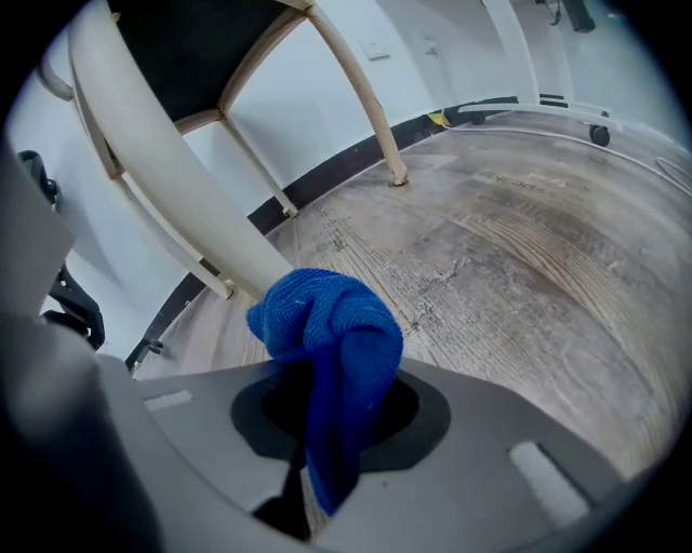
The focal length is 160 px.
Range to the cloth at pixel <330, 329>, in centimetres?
6.9 centimetres
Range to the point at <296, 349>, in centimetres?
7.3 centimetres
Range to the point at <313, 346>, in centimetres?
6.9 centimetres
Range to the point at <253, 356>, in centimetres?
17.9 centimetres
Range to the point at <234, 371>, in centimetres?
6.4 centimetres
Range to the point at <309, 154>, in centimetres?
42.7 centimetres
